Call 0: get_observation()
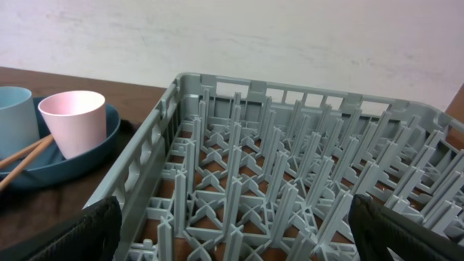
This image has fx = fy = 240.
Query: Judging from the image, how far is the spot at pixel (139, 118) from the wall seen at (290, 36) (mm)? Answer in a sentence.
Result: That's roughly 369 millimeters.
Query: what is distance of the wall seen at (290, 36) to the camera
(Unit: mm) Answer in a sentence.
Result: Its depth is about 522 millimeters.
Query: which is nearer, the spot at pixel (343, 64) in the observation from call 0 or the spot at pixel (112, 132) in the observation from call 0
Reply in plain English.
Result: Going with the spot at pixel (112, 132) in the observation from call 0.
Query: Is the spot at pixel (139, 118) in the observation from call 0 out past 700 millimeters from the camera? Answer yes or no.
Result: No
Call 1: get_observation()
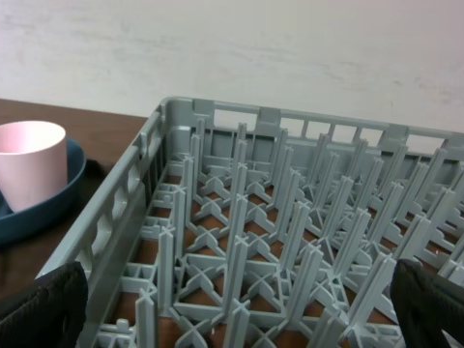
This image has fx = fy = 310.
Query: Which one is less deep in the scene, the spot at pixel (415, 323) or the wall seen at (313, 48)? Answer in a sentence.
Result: The closer one is the spot at pixel (415, 323).
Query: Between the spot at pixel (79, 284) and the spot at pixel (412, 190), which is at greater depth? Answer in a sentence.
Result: The spot at pixel (412, 190) is farther.
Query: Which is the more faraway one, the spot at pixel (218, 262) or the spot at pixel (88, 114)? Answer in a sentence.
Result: The spot at pixel (88, 114) sits farther back.
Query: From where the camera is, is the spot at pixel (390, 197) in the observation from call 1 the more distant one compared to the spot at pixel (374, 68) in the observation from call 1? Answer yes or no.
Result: No
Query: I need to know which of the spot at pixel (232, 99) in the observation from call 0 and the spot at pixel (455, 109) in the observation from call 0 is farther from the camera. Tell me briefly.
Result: the spot at pixel (455, 109) in the observation from call 0
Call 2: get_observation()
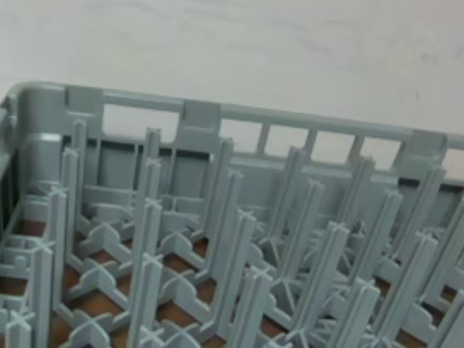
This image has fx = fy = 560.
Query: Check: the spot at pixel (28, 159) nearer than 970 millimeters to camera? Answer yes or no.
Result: Yes
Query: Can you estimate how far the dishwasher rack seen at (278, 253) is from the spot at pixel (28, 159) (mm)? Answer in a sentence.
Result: That's roughly 209 millimeters.
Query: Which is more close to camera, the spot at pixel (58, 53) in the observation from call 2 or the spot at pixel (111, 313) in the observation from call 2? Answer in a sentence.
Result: The spot at pixel (111, 313) in the observation from call 2 is nearer.
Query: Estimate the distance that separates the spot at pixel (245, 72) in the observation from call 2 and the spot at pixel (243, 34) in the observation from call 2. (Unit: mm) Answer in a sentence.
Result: That's roughly 37 millimeters.
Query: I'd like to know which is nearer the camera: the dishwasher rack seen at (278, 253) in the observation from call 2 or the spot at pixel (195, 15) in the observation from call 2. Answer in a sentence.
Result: The dishwasher rack seen at (278, 253) in the observation from call 2 is in front.
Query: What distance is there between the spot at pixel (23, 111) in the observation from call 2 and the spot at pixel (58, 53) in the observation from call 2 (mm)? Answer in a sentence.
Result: It's about 185 millimeters.
